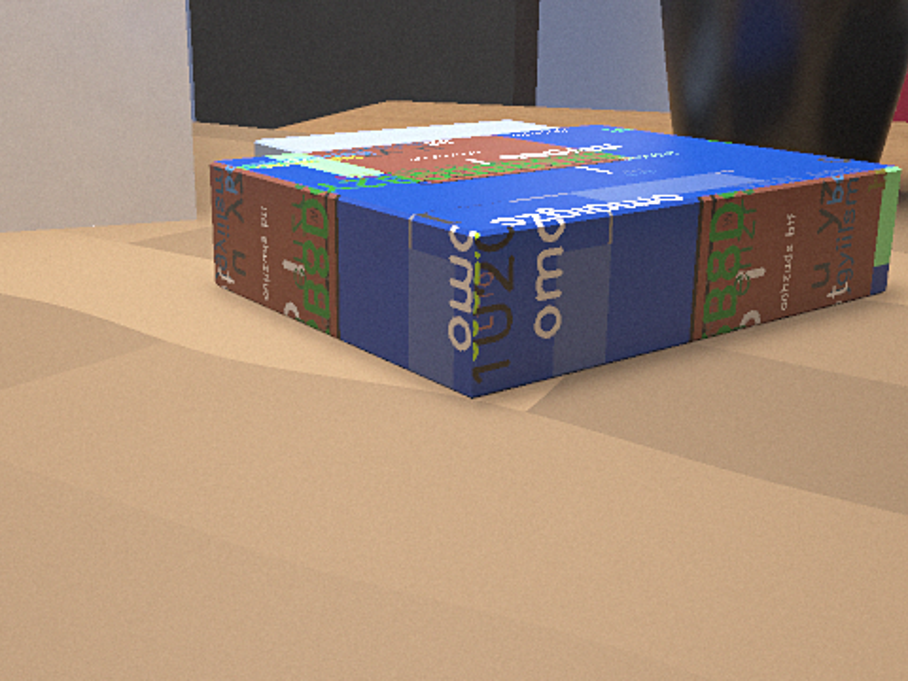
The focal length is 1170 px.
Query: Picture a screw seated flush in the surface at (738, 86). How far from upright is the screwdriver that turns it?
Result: 81°.
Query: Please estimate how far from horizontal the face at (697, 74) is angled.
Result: 81°.
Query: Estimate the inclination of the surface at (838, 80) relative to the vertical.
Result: 9°.
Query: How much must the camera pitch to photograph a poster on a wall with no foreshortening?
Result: 17°.
